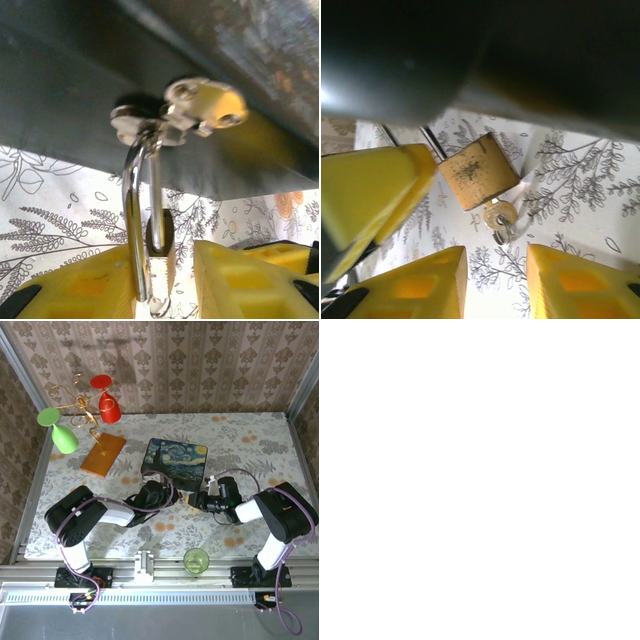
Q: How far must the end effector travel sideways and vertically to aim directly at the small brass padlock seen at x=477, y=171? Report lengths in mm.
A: Left 8 millimetres, up 20 millimetres
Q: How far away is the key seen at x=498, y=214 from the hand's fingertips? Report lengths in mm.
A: 33 millimetres
